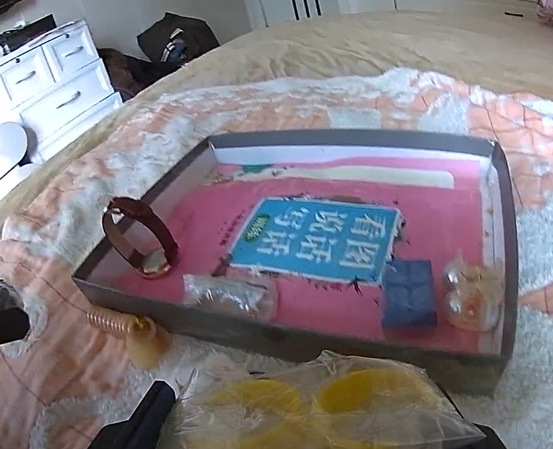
- Straight-line distance, point (236,41) to point (430,180)?
[A] 1.74 meters [B] 1.24 meters
- B
- Straight-line distance, point (335,395) to point (277,364)?
[A] 0.07 meters [B] 0.04 meters [C] 0.13 meters [D] 0.24 meters
- C
- Straight-line distance, point (93,291) to point (388,27)?
[A] 0.34 meters [B] 0.62 meters [C] 0.18 meters [D] 1.16 meters
- D
- How far into the scene is point (277,364), counting from the camera?
[A] 0.21 meters [B] 0.40 meters [C] 0.76 meters [D] 0.11 meters
- A
- Judge whether point (132,15) lies more than 1 meter away from the camera.
[A] Yes [B] No
- A
- What's the camera depth reading for point (388,27)?
[A] 0.51 meters [B] 1.07 meters
- B
- How much farther than point (430,180) is point (236,41) from the camera?
[A] 2.87 meters [B] 1.01 meters [C] 1.70 meters
- B
